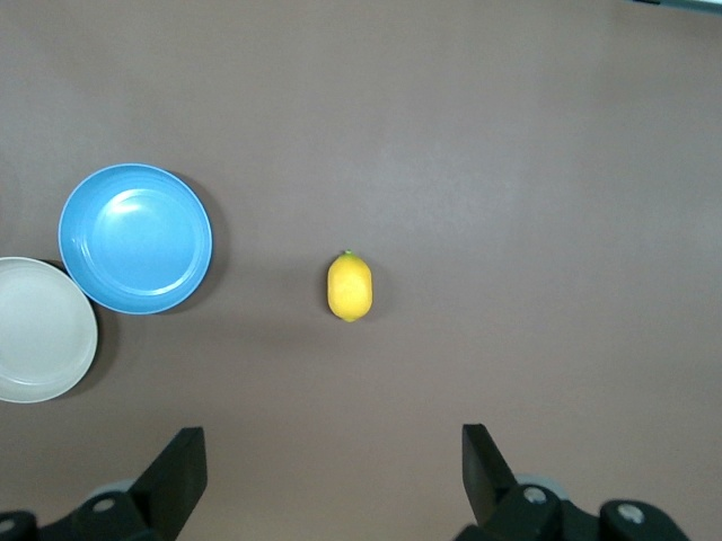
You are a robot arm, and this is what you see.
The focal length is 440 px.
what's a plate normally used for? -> A plate is normally used for holding and serving food.
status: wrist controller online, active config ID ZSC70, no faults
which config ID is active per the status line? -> The active config ID is ZSC70.
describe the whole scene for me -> The camera looks down on a plain grey-brown surface with a couple of plates at the left and a yellow lemon near the middle. Two black gripper fingers show at the bottom, and a bit of something pale with a dark edge pokes in at the top right. Most of the right side is empty.
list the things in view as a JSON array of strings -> ["blue plate", "white plate", "lemon", "black gripper fingers", "partly visible object at top right corner"]
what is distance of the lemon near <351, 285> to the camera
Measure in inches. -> That's 21.4 inches.
